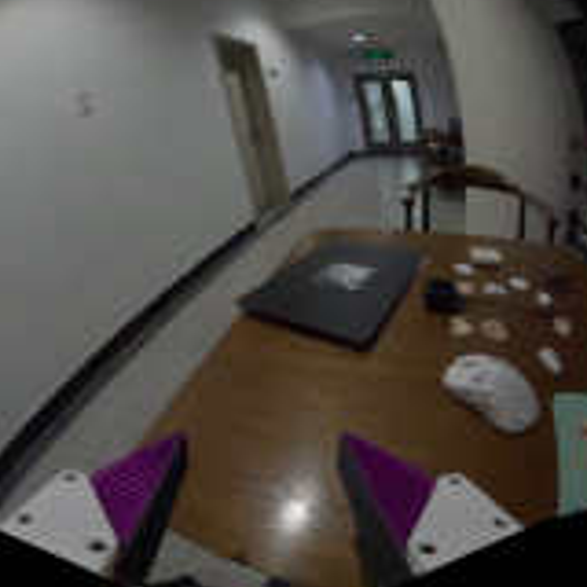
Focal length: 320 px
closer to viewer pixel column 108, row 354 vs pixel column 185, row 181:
pixel column 108, row 354
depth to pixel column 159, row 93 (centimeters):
179
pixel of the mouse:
column 497, row 394
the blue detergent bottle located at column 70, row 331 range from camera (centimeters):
no blue detergent bottle in view
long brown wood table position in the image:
column 310, row 409
